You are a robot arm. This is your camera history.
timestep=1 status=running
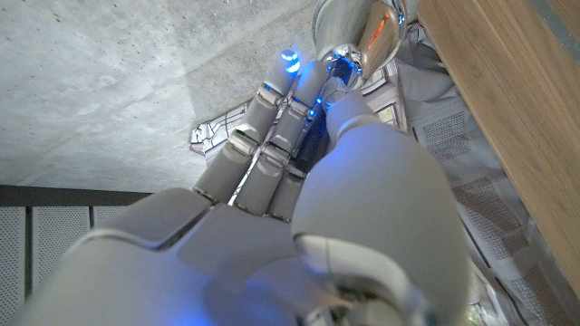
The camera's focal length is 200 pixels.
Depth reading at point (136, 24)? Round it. 43 cm
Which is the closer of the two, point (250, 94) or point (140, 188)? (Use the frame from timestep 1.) point (250, 94)
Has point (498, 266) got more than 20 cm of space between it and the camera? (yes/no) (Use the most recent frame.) yes
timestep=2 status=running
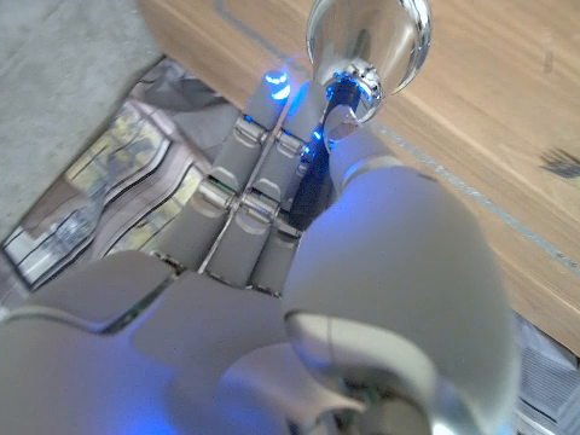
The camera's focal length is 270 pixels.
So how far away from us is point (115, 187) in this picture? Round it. 57 cm
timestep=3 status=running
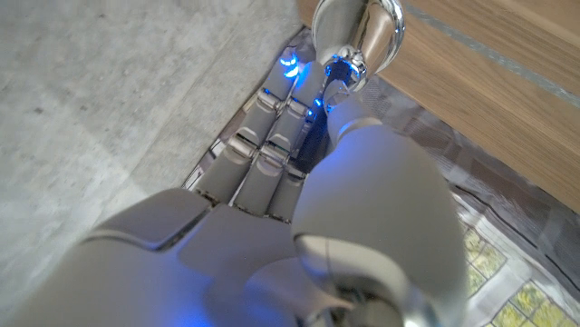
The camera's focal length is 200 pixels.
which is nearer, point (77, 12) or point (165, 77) point (77, 12)
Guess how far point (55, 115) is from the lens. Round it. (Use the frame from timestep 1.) 57 cm
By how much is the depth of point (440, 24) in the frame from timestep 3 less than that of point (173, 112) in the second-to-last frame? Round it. 22 cm
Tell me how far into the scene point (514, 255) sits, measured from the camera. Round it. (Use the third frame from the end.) 46 cm
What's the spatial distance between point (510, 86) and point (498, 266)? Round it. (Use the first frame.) 36 cm
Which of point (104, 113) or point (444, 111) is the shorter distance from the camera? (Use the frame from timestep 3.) point (104, 113)
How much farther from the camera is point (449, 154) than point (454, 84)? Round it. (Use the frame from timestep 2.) 9 cm
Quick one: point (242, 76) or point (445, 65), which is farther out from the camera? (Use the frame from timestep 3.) point (242, 76)
